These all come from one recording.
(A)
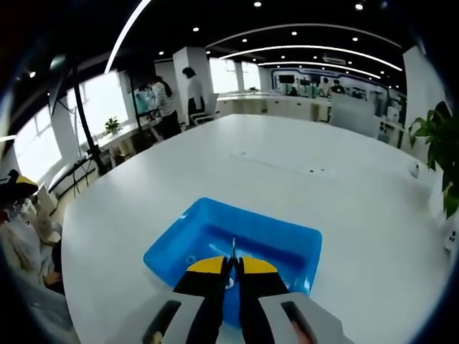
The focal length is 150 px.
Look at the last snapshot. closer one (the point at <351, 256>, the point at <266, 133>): The point at <351, 256>
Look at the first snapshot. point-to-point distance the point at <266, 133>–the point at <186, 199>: 0.428m
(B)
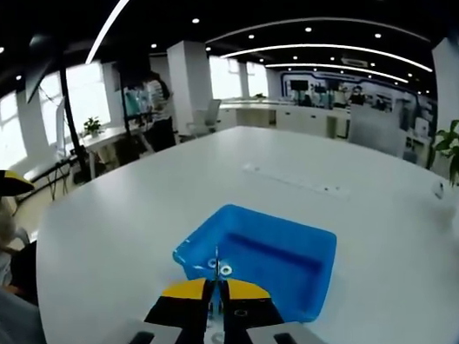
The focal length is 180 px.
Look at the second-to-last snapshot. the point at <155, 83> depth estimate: 1.411m
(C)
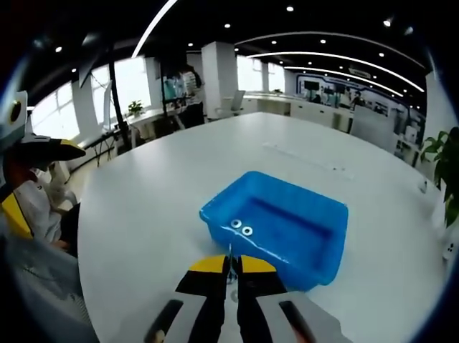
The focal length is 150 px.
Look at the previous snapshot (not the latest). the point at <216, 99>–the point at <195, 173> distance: 1.903m
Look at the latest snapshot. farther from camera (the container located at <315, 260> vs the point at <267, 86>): The point at <267, 86>
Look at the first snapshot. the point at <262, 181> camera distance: 0.314m
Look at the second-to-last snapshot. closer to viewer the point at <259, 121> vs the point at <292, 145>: The point at <292, 145>
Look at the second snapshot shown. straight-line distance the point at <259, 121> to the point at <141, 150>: 2.302m
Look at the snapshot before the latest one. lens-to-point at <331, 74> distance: 4.666m
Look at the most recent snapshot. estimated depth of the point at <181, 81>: 1.530m
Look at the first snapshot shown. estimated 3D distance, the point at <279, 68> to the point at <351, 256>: 6.891m
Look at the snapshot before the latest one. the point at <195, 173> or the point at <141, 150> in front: The point at <195, 173>
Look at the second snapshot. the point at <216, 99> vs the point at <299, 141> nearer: The point at <299, 141>
